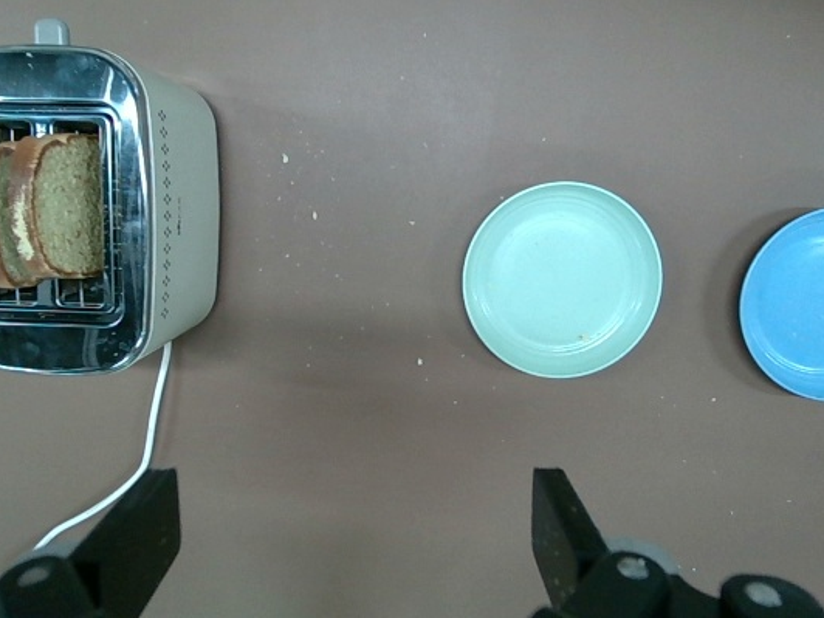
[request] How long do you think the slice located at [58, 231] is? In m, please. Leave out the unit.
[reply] 0.100
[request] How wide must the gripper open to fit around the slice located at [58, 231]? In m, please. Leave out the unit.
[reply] 0.062
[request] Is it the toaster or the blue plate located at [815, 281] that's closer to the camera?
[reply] toaster
